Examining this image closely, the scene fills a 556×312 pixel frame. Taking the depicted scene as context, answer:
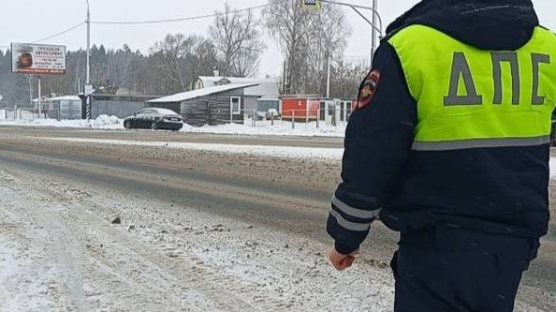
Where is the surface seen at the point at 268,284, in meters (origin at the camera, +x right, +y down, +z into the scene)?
(-0.09, 1.13, 6.35)

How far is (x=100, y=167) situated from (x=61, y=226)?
8897 mm

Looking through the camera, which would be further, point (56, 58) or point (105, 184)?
point (56, 58)

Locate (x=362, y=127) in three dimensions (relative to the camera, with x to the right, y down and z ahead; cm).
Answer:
(26, -9, 221)

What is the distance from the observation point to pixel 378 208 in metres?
2.27

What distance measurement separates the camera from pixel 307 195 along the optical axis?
41.9 feet

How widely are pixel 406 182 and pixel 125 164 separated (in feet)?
56.0

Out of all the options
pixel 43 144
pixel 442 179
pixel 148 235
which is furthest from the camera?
pixel 43 144

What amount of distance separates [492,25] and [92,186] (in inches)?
486

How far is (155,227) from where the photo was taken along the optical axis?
30.3 feet

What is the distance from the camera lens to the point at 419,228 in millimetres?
2206

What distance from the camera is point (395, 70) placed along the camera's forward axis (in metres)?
2.17

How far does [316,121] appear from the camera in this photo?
48.1 metres

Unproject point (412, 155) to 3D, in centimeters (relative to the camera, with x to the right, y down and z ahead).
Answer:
(41, 0, 222)

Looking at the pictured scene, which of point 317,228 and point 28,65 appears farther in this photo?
point 28,65

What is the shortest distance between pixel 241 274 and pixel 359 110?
4678 millimetres

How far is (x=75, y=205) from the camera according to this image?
36.5 ft

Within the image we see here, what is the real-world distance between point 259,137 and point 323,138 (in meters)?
3.03

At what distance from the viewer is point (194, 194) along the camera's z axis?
1278cm

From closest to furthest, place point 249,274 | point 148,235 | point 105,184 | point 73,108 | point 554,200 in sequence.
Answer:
point 249,274 → point 148,235 → point 554,200 → point 105,184 → point 73,108

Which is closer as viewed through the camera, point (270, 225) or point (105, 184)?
point (270, 225)

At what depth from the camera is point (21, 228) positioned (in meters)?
9.07

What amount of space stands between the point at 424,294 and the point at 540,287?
4632 mm
